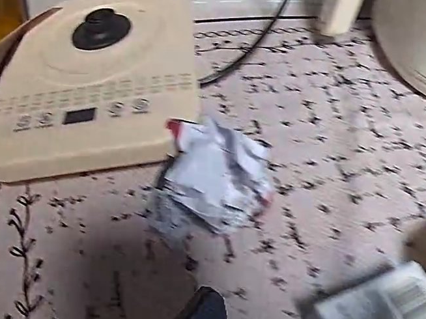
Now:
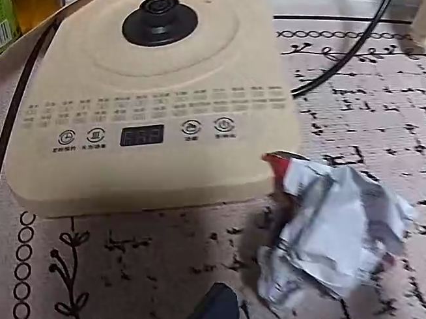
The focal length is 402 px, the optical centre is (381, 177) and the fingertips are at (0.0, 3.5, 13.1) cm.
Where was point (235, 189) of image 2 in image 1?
[144, 151]
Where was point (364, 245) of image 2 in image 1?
[232, 185]
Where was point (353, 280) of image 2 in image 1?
[228, 217]
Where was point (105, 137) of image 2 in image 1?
[53, 119]
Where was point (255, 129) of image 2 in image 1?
[164, 106]
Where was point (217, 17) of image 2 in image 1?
[147, 22]
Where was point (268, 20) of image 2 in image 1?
[189, 22]
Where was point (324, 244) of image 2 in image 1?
[193, 178]
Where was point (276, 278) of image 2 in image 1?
[171, 219]
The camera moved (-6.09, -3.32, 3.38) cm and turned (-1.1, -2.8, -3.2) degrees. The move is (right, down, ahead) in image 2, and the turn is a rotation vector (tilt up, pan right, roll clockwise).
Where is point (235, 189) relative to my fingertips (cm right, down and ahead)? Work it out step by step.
Same point in image 1: (144, 151)
Lens distortion: too large to triangulate
Depth by eye ≈ 18.5 cm
Right of the camera ≈ -7.0 cm
Down from the camera ≈ 0.6 cm
From the fingertips = (right, down, depth) - fingertips = (-7.0, 0.6, 18.5) - (0.0, 3.5, 13.1) = (-7.0, -2.9, 5.4) cm
If I closed now, would that point be between the fingertips? no
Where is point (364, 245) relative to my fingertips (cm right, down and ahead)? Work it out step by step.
Same point in image 1: (232, 185)
Lens distortion: too large to triangulate
Depth by eye ≈ 15.7 cm
Right of the camera = (x - centre x) * depth / focal length = (364 - 381) * 15.7 / 402 = -0.7 cm
Down from the camera = (y - centre y) * depth / focal length = (245 - 177) * 15.7 / 402 = 2.7 cm
From the fingertips = (right, down, depth) - fingertips = (-0.7, 2.7, 15.7) - (0.0, 3.5, 13.1) = (-0.7, -0.8, 2.6) cm
If I closed now, would that point be between the fingertips? no
